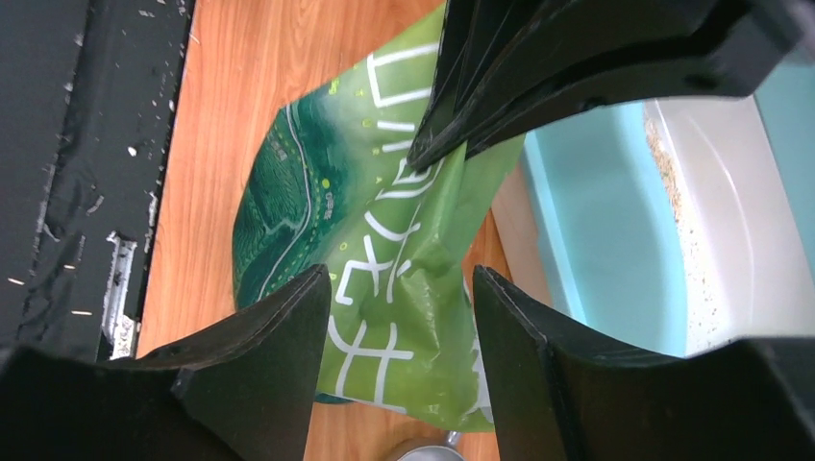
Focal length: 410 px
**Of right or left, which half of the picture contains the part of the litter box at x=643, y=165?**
right

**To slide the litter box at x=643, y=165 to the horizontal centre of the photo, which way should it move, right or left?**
left

